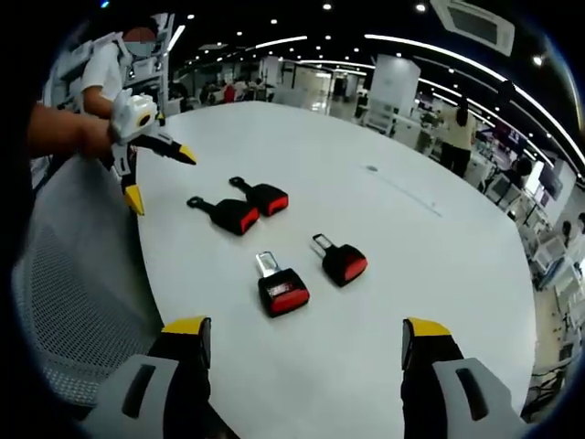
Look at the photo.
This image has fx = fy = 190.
Range to the point at [164, 317]? I need it in cm. Number only.
Answer: 18.0
Compute the norm of the vector from the point at [164, 317] to the point at [334, 172]. I need it in cm. Number only.
Answer: 49.0
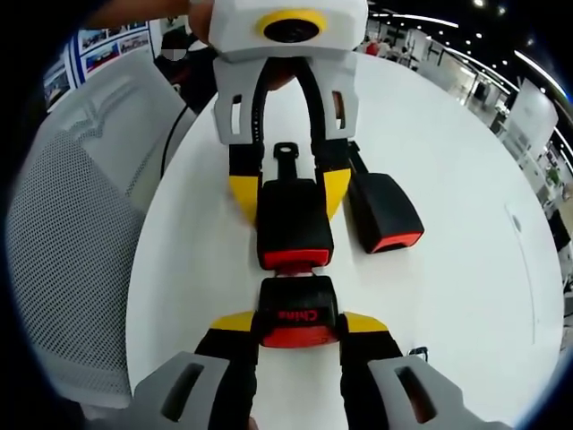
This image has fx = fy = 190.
Range to the point at [407, 79]? I need it in cm. Number only.
Answer: 58.7
Compute the norm of the vector from the point at [259, 60] to the point at [328, 357]. I need it in cm. Number only.
Answer: 20.9
